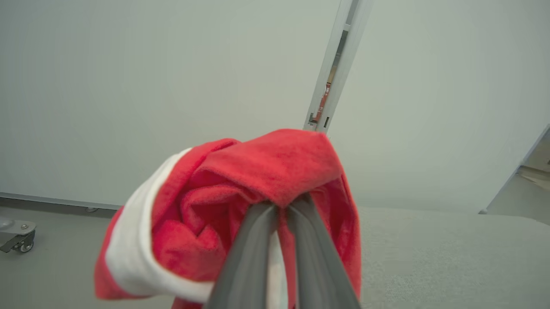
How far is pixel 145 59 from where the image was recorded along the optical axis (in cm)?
52.6

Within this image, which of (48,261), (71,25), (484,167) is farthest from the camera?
(484,167)

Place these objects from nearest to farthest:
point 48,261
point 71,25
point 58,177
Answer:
point 71,25, point 48,261, point 58,177

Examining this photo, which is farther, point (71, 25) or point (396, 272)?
point (71, 25)

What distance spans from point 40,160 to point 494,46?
1440 mm

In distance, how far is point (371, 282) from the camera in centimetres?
30.8

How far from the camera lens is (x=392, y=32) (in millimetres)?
580

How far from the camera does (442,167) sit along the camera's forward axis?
2.690ft

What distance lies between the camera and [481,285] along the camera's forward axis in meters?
0.330

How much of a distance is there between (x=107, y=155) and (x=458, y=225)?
97.5 cm

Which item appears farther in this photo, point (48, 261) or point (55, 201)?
point (55, 201)

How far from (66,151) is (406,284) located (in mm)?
876

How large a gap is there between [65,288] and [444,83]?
1238 millimetres

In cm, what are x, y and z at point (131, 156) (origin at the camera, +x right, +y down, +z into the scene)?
(-43.3, 0.9, 63.0)

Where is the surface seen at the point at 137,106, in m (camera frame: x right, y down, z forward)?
(-0.377, -0.130, 0.573)

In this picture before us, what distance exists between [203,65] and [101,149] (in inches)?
15.59

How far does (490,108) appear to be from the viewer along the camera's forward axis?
72.9cm

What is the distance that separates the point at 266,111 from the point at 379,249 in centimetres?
45.1

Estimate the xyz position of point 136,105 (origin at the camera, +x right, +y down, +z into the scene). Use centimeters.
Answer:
(-38.0, -13.4, 57.1)

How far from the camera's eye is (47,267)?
53.5cm

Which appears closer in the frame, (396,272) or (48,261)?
(396,272)

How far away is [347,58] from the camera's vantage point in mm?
601

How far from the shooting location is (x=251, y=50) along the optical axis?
557 millimetres
